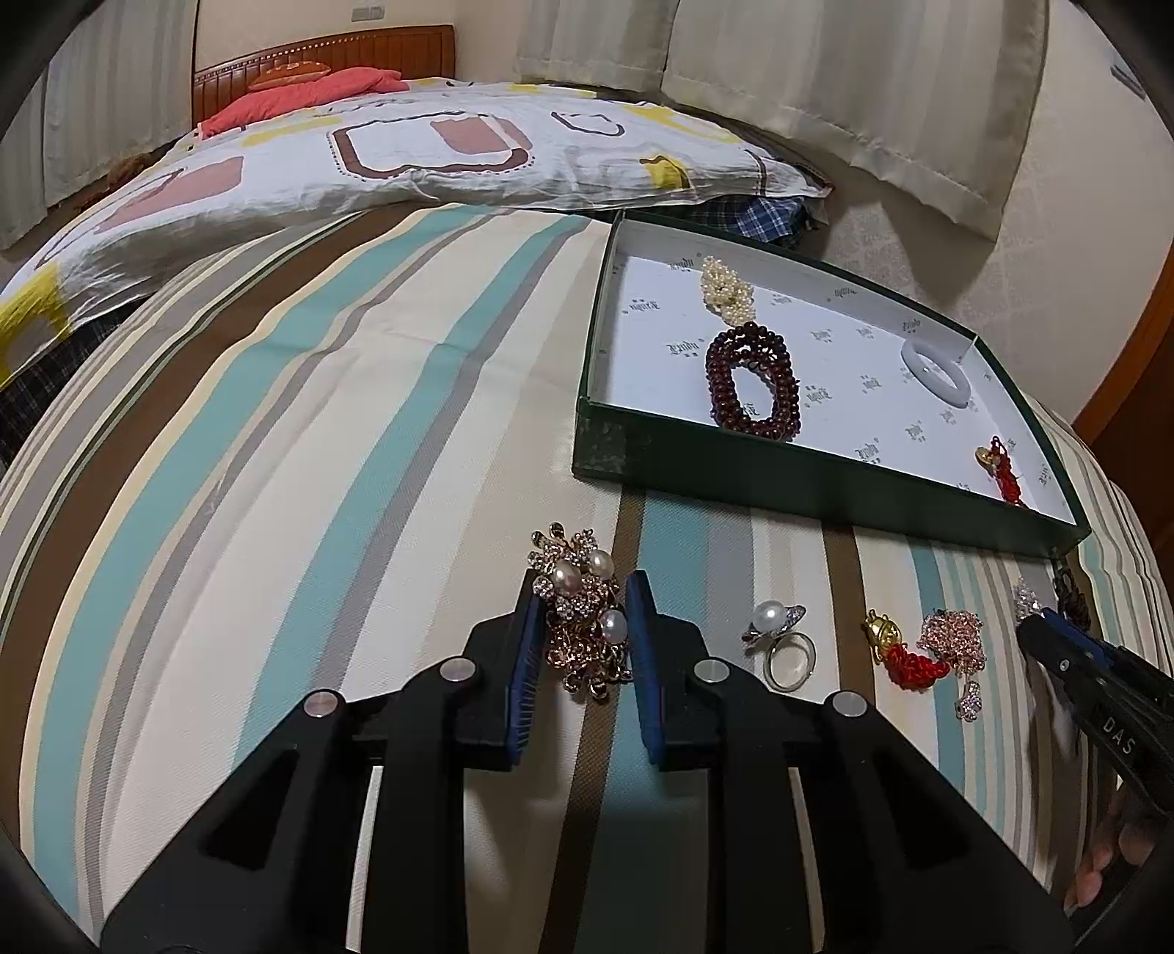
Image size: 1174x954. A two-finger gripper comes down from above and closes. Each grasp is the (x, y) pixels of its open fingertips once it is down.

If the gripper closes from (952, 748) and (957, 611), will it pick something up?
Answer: No

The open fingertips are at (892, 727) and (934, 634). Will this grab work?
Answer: Yes

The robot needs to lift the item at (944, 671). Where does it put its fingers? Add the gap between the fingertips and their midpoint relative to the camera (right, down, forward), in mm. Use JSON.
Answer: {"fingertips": [[911, 742], [916, 595]], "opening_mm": 60, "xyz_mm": [120, 69, 121]}

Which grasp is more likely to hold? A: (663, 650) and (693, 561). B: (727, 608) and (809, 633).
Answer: B

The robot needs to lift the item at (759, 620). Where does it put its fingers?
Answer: [[765, 675], [773, 583]]

